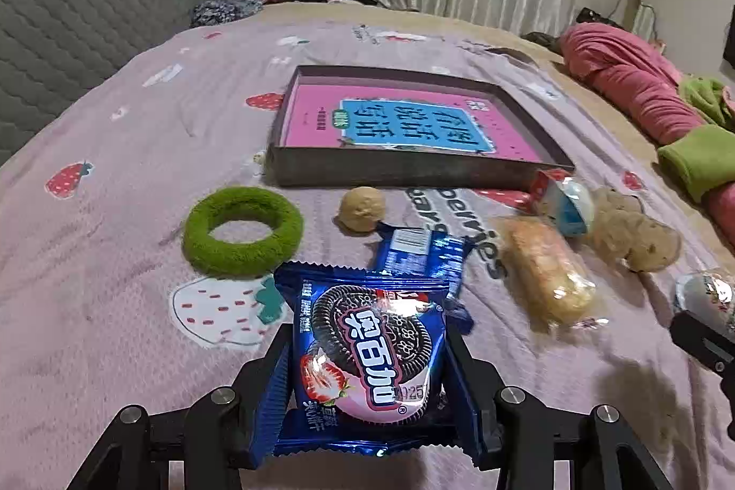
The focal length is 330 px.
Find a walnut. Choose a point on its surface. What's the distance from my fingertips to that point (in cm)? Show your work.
Where the fingertips would meet: at (370, 332), depth ~ 13.1 cm
Walnut: at (361, 209), depth ~ 23.4 cm
Ahead = object depth - fingertip depth = 23.4 - 13.1 = 10.3 cm
Right of the fingertips ~ -0.7 cm
Down from the fingertips ~ -6.1 cm
Straight-line distance = sqrt(ahead**2 + right**2 + down**2) = sqrt(10.3**2 + (-0.7)**2 + (-6.1)**2) = 12.0 cm
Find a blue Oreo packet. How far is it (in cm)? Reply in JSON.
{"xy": [372, 351], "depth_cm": 9.8}
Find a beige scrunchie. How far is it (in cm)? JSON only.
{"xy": [633, 233], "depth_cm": 19.9}
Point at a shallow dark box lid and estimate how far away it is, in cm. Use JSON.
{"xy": [409, 175], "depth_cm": 28.6}
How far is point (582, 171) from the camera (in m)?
0.345
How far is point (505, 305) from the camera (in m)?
0.196
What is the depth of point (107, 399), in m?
0.116
